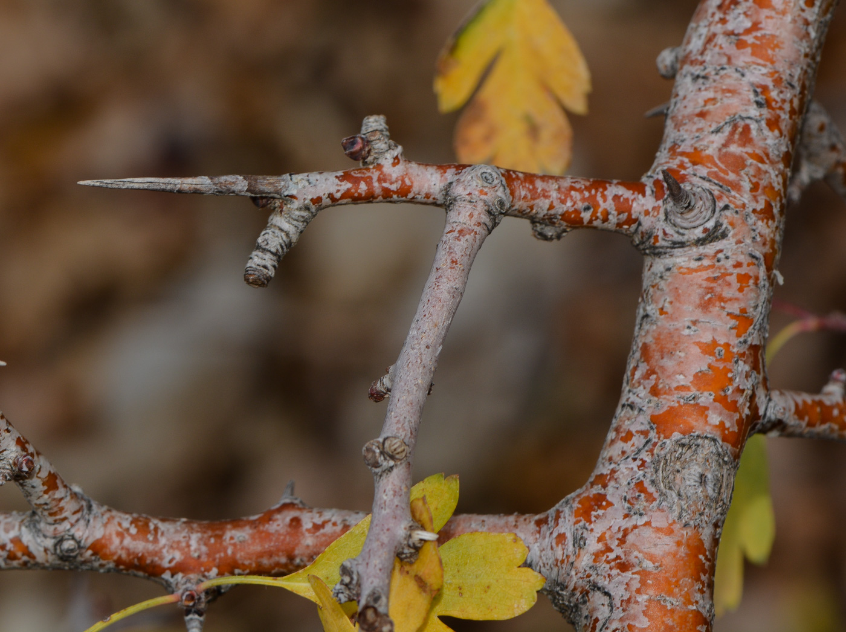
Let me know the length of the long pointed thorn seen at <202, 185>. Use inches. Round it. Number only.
1
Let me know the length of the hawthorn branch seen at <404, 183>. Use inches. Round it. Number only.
3
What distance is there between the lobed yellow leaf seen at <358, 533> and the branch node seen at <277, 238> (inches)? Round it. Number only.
2
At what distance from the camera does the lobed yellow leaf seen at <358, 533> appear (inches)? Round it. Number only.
6
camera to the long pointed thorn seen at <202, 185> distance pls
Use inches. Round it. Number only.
6
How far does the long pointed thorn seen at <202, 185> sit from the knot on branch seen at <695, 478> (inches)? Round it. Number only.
3
